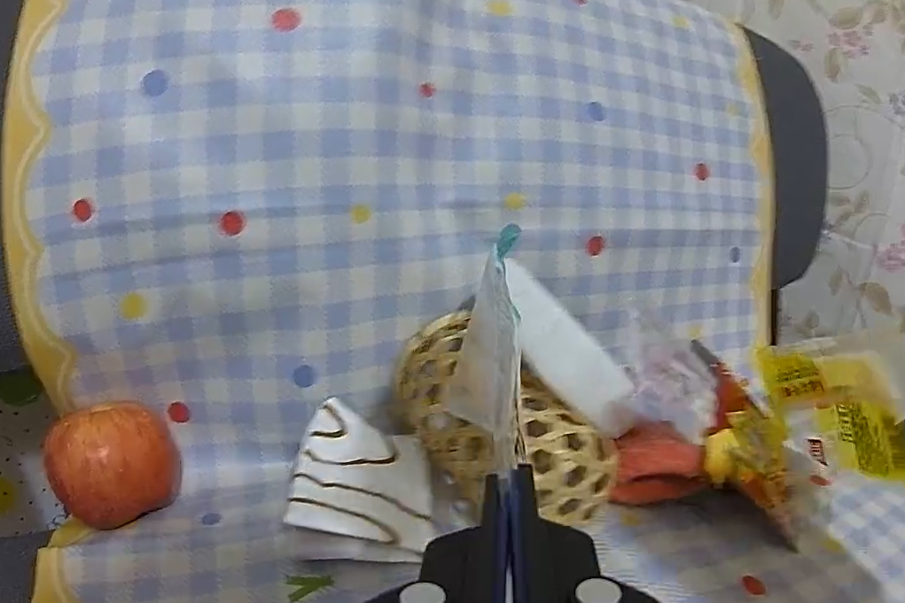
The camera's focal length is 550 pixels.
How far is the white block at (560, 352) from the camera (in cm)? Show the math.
Real span ≈ 3.5 cm
Edge pixels: (536, 376), (585, 329)
Apparent span = √((585 - 536)² + (376 - 329)²) = 68 px
Distance from the camera = focal length × real span / apparent span = 550 × 3.5 / 68 = 28.3 cm
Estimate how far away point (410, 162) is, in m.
0.30
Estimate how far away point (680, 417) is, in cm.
27.6
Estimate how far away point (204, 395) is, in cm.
28.8
